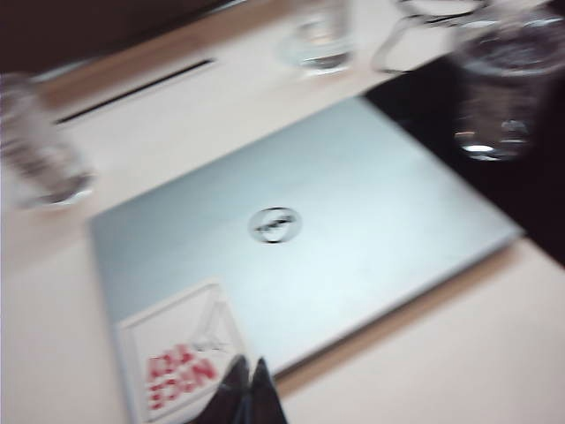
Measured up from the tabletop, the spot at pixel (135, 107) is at 0.000 m.
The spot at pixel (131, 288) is 0.017 m above the tabletop.
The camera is 0.301 m above the tabletop.
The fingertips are 0.206 m off the tabletop.
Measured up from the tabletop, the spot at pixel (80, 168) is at 0.025 m.
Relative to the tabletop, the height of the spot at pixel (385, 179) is 0.018 m.
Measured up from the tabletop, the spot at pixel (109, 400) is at 0.000 m.
